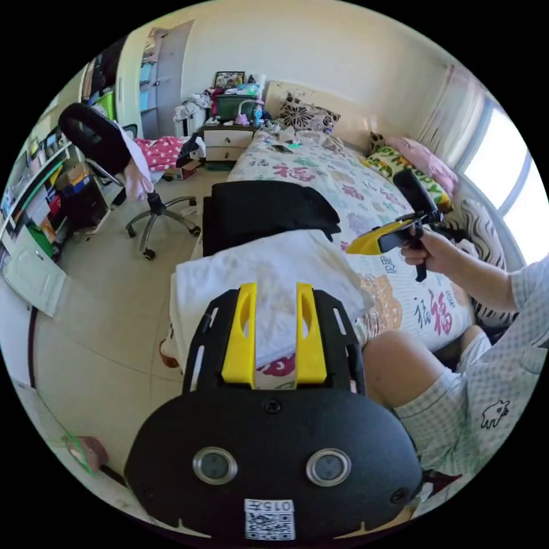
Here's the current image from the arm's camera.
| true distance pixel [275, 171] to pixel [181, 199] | 0.872m. |
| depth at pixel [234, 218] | 0.278m. |
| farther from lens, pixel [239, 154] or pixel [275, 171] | Pixel [239, 154]. |
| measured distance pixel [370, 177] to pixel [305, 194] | 1.208m. |
